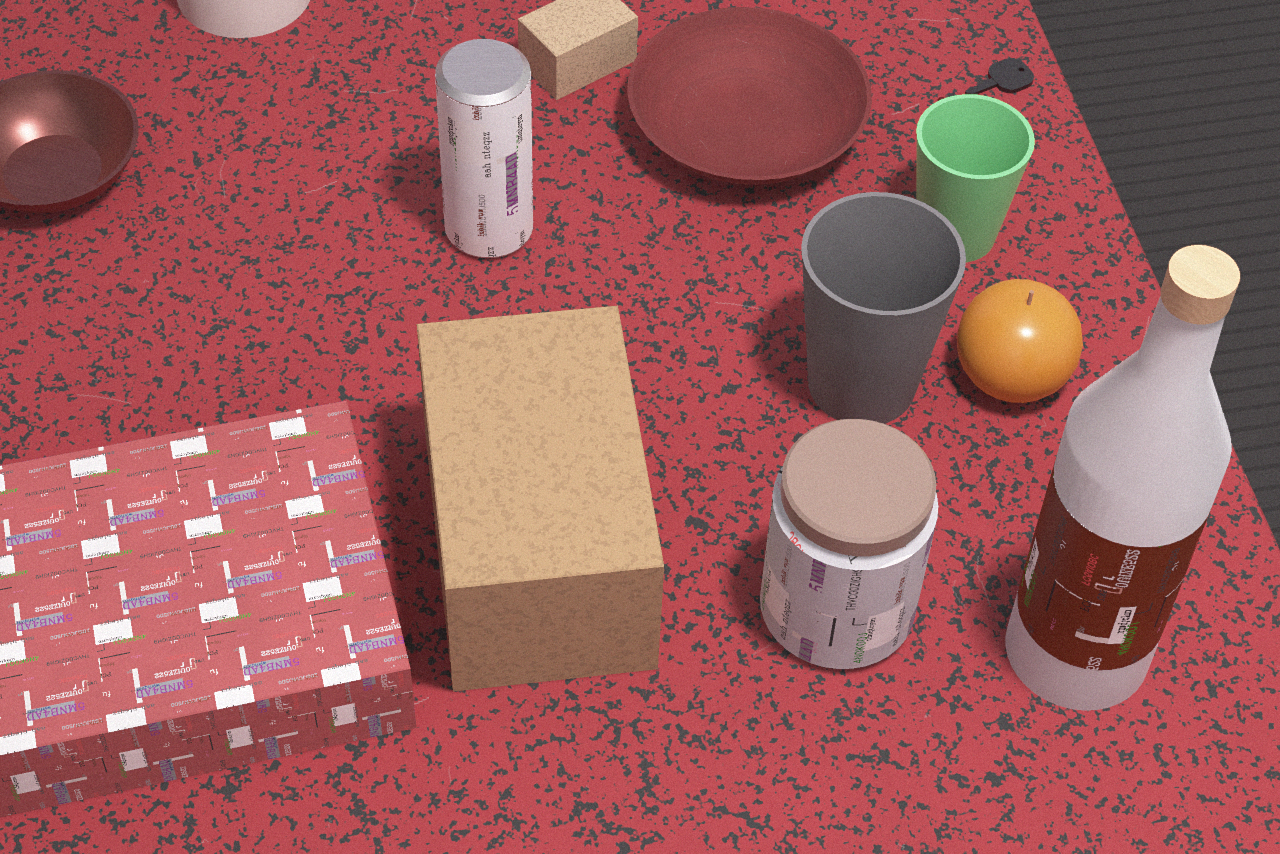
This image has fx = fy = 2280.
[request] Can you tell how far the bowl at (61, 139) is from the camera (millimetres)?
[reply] 1405 millimeters
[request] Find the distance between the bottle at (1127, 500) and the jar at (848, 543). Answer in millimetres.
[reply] 139 millimeters
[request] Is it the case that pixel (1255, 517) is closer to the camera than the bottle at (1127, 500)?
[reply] Nope
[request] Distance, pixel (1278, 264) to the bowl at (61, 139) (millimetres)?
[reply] 1594 millimeters
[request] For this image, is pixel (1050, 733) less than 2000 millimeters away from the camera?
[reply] Yep
